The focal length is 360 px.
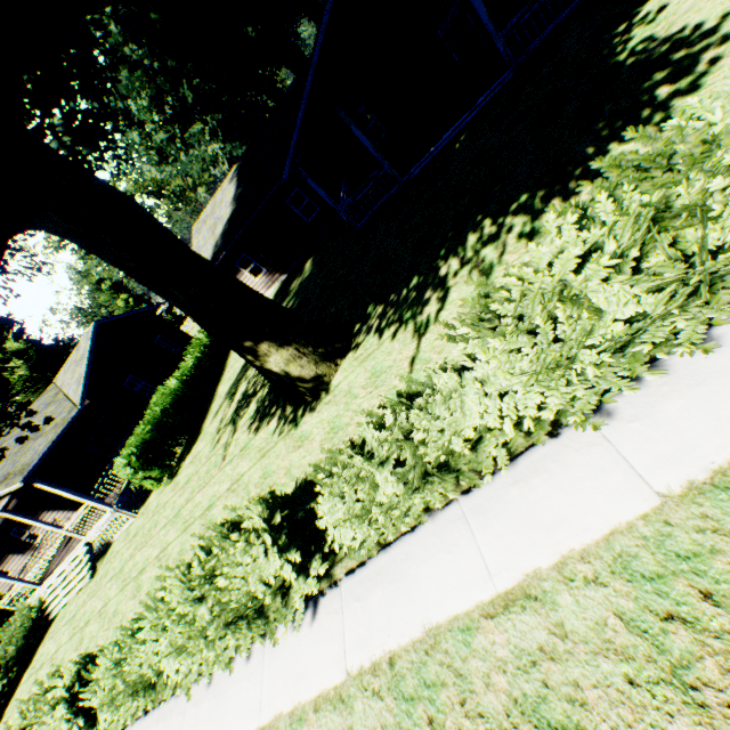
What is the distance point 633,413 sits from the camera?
368 centimetres

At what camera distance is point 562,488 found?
12.4 feet

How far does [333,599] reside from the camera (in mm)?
5223

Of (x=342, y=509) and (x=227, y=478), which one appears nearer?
(x=342, y=509)

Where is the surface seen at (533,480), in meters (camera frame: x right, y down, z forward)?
(1.87, 1.28, 4.05)

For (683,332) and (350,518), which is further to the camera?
(350,518)

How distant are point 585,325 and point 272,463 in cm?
783

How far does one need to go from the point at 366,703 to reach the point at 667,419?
4.34 m

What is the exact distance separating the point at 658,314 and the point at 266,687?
692 centimetres

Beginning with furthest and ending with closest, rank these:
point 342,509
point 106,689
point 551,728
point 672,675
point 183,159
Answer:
point 183,159, point 106,689, point 342,509, point 551,728, point 672,675

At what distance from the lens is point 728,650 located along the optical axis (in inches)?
96.0

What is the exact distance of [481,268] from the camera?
7.26 meters

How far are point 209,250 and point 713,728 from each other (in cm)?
2420

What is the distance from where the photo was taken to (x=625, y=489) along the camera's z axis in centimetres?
337

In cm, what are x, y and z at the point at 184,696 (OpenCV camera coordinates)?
(-324, 593, 654)

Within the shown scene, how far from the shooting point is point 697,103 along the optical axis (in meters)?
3.76

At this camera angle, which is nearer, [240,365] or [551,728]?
[551,728]

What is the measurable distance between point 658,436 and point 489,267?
4.49 meters

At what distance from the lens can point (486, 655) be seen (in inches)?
136

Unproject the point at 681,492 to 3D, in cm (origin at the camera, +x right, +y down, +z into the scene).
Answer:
(266, 107, 307)

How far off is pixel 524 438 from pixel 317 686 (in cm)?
406

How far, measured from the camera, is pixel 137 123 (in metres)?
27.9

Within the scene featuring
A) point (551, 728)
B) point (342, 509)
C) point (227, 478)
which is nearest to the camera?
point (551, 728)
